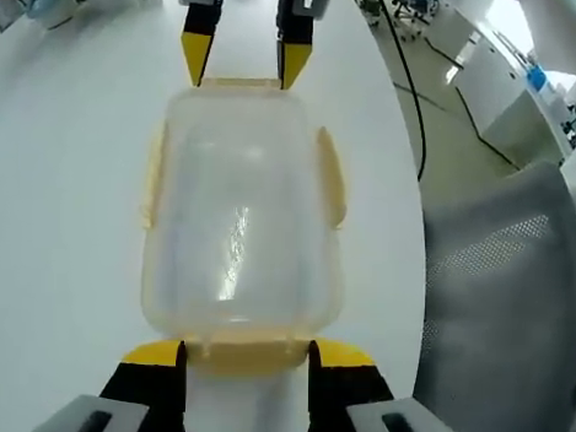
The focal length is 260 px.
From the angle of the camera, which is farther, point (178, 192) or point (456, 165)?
point (456, 165)

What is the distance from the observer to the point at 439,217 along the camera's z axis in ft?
0.84

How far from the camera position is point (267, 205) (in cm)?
21.9

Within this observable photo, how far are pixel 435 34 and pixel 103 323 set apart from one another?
455.8 cm

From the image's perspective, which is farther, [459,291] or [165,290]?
[459,291]

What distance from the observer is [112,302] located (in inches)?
6.39

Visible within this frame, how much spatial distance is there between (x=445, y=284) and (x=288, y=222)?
194 mm

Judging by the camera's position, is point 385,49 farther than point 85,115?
Yes

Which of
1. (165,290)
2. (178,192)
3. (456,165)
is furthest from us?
(456,165)

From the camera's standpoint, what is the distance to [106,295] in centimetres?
16.3

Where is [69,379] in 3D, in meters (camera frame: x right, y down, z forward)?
(-0.174, 0.138, 0.124)

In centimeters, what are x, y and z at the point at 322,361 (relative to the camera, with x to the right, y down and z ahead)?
(1.6, 5.8, 9.3)

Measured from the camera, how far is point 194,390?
0.503 feet

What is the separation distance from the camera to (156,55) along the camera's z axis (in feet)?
0.91

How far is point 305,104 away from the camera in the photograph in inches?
11.26

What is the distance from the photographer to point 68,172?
0.19 metres

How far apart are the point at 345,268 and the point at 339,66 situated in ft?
0.97

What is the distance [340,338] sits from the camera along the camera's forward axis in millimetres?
196

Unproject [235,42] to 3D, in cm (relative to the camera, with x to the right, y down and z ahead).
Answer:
(-6.9, -25.8, 31.7)

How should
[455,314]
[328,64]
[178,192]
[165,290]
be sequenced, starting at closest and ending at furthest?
[165,290], [178,192], [455,314], [328,64]

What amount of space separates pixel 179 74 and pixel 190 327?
0.28m

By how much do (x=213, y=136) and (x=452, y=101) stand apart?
2595 millimetres

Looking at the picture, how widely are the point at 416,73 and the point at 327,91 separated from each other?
233.0 centimetres
